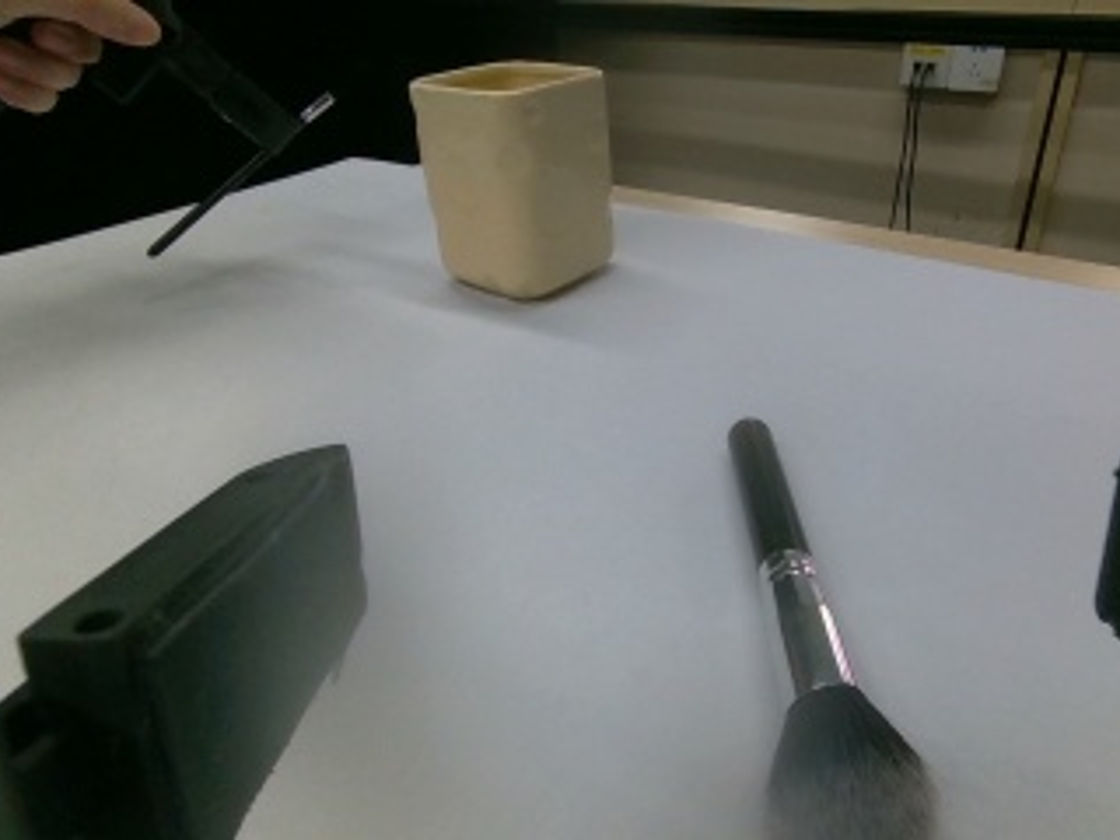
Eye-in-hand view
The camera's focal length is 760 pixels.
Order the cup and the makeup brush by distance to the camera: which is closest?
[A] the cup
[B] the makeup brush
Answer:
[B]
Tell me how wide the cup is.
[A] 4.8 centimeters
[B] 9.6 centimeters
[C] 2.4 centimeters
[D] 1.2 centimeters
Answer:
[B]
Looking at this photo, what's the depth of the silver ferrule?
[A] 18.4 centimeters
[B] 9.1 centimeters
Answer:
[A]
